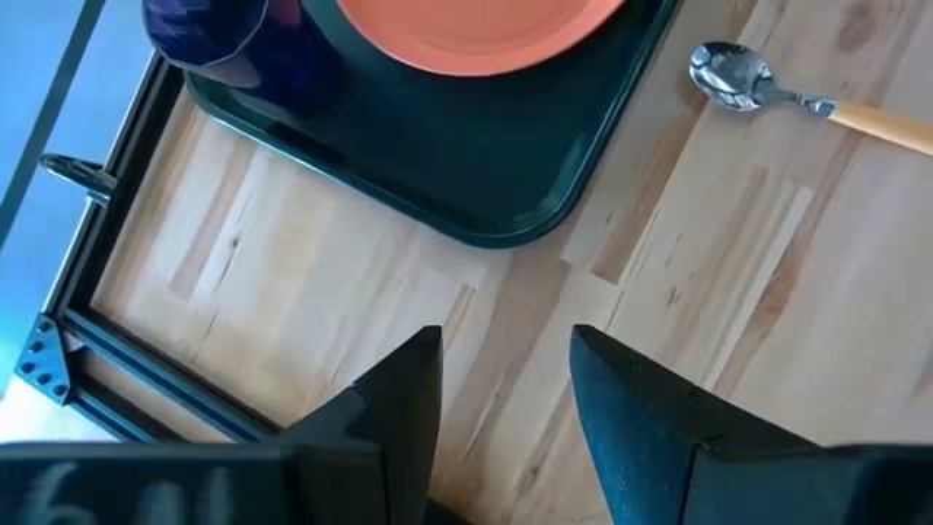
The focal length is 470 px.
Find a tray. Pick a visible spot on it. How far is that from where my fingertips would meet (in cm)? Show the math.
Where the fingertips would meet: at (513, 349), depth ≈ 11.0 cm
Tray: at (471, 150), depth ≈ 35.9 cm
Ahead = object depth − fingertip depth = 35.9 − 11.0 = 24.9 cm
Right of the fingertips ≈ -0.9 cm
Down from the fingertips ≈ -10.7 cm
Total distance = √(ahead² + right² + down²) = √(24.9² + (-0.9)² + (-10.7)²) = 27.1 cm
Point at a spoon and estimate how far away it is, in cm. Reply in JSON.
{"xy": [731, 72], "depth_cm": 31.0}
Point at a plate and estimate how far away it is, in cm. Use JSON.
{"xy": [452, 37], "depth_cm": 35.9}
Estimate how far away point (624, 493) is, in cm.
7.9
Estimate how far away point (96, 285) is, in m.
0.424
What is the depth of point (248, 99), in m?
0.397
